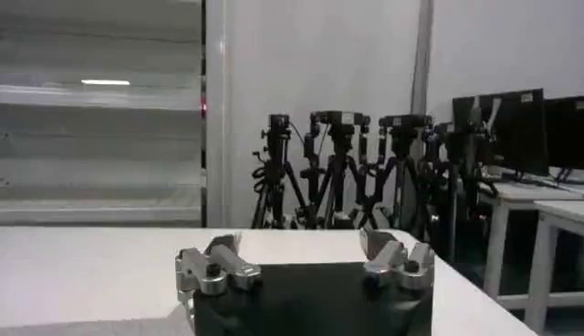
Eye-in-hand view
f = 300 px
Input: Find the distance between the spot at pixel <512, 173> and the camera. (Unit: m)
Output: ~1.616 m.
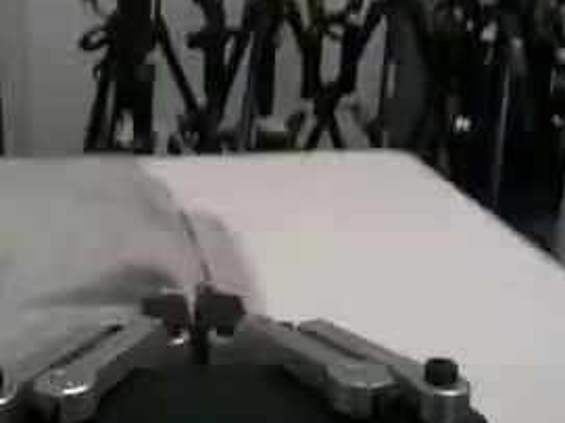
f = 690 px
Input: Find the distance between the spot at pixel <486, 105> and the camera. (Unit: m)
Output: ~1.485 m.
